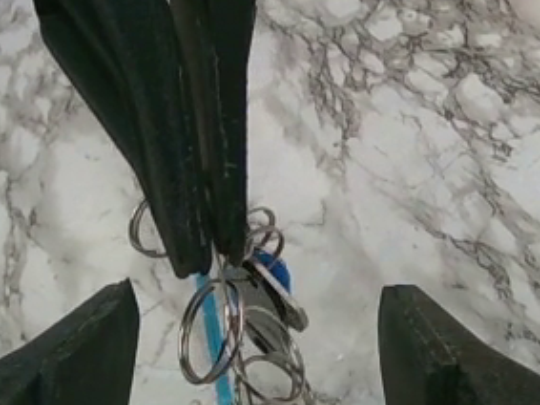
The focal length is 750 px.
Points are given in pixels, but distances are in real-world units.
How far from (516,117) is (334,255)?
0.420 ft

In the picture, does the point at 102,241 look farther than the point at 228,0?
Yes

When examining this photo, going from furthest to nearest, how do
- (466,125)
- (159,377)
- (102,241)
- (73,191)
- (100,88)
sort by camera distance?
(73,191) > (102,241) > (466,125) > (159,377) > (100,88)

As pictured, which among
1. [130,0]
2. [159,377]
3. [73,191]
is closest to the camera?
[130,0]

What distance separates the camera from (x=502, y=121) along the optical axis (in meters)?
0.41

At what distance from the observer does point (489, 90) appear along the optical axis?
43.1 centimetres

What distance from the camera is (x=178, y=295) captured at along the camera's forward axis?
1.350ft

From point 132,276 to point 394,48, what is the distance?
21.3 centimetres

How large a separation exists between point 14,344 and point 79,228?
0.08 meters

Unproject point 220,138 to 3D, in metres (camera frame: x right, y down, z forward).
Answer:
(-0.010, -0.013, 0.149)

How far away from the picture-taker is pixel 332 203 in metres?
0.42

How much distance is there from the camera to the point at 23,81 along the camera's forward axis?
1.875 ft

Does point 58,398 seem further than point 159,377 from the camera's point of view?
No

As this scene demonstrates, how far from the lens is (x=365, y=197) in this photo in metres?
0.41

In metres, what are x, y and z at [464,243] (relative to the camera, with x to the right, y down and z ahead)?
(0.098, 0.021, 0.377)

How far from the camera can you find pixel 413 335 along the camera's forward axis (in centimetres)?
11.4

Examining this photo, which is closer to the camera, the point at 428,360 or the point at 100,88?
the point at 428,360

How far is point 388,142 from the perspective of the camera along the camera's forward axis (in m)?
0.43

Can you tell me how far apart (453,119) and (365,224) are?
84mm

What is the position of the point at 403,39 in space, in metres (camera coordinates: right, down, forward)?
(0.085, -0.104, 0.477)

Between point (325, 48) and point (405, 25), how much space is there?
54mm

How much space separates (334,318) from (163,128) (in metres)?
0.24

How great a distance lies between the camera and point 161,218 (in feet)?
0.51
